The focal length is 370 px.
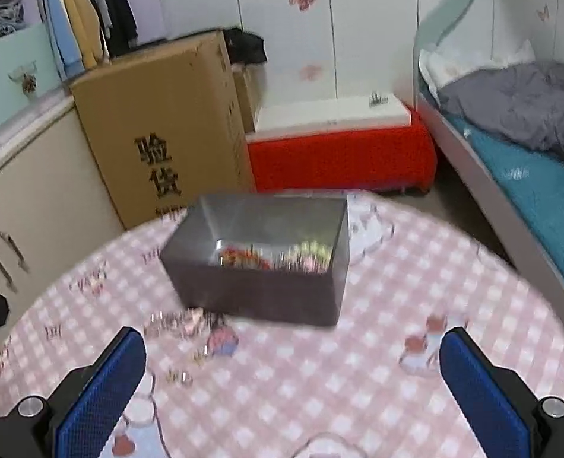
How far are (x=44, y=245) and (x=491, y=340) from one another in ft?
3.22

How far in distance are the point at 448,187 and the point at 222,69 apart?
3.738 ft

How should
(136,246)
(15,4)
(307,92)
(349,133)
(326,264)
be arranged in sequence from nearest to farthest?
(326,264)
(136,246)
(15,4)
(349,133)
(307,92)

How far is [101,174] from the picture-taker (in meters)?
1.11

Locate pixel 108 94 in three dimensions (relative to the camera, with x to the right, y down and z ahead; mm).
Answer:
(-497, -385, 917)

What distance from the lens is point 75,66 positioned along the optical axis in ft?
3.27

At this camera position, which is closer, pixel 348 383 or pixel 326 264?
pixel 348 383

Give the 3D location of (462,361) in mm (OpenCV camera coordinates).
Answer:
(50, 37, 89)

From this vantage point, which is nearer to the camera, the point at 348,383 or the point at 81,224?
the point at 348,383

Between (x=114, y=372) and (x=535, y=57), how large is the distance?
2024 mm

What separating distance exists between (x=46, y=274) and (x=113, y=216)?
0.40 metres

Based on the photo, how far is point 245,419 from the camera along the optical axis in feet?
0.77

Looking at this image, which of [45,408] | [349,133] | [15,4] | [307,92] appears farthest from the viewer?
[307,92]

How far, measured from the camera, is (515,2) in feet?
4.03

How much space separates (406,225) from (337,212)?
0.09 m

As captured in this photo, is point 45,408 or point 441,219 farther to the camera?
point 441,219

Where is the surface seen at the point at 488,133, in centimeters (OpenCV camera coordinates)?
(69.8, -32.4, 107.5)

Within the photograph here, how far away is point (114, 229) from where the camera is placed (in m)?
1.18

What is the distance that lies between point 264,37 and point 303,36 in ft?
0.56

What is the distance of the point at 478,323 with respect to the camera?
26.1 centimetres

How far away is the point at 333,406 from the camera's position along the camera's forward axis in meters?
0.23

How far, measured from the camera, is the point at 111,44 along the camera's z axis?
1.19m

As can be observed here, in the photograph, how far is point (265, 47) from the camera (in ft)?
4.89
